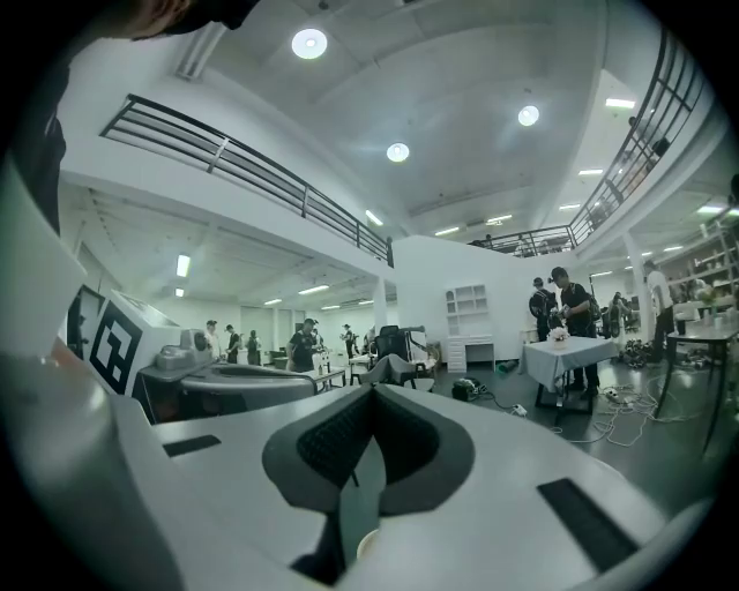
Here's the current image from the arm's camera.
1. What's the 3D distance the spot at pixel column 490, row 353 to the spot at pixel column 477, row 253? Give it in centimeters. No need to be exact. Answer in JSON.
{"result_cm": 255}
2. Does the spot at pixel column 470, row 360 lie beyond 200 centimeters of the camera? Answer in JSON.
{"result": true}
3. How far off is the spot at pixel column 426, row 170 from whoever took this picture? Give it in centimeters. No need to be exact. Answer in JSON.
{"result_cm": 486}
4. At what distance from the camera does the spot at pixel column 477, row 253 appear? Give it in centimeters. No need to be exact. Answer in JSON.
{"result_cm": 405}
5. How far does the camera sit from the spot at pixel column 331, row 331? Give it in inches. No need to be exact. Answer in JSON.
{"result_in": 272}
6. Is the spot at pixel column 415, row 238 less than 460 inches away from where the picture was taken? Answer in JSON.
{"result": true}
